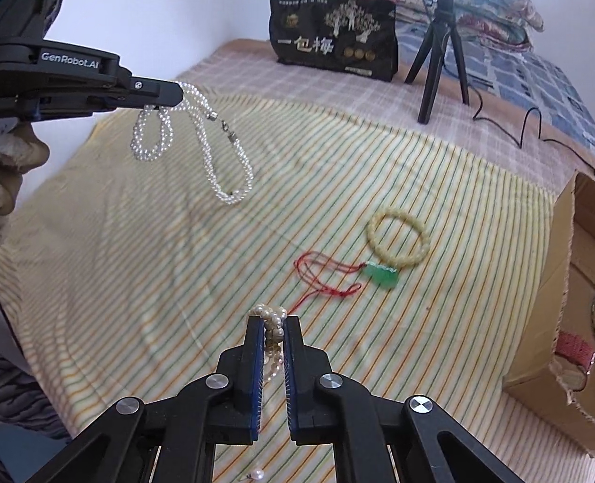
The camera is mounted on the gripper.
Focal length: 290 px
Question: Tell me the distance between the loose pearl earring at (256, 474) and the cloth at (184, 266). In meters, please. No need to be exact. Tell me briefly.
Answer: That's roughly 0.18m.

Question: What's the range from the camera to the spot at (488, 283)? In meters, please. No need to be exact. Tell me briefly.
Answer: Around 0.21m.

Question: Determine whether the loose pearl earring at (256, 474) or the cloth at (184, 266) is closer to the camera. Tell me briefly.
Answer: Closer: the loose pearl earring

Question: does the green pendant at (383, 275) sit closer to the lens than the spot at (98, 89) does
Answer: no

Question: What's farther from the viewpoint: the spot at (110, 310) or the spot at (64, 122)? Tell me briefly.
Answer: That's the spot at (64, 122).

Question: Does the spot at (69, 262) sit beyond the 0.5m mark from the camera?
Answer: no

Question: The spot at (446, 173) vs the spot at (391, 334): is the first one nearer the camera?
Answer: no

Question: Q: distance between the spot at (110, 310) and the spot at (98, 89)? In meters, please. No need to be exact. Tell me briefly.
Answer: Close to 0.19m.

